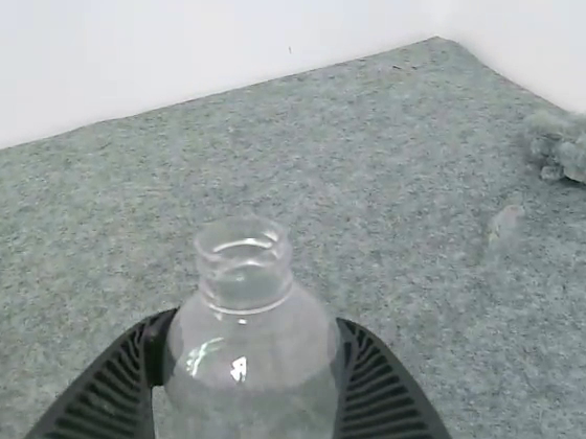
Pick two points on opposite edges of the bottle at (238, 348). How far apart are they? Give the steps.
Physical span ≈ 4.3 cm
Opposite edges: (165, 348), (339, 348)
Span in the image = 339 − 165 = 174 px
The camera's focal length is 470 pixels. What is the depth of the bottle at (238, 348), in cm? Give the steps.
Distance = focal length × physical span / span in the image = 470 × 4.3 / 174 = 11.6 cm
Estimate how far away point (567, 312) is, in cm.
25.8
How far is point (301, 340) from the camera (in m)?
0.114
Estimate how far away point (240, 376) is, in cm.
11.1
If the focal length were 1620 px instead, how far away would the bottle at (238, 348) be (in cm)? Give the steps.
Distance = focal length × physical span / span in the image = 1620 × 4.3 / 174 = 40.0 cm
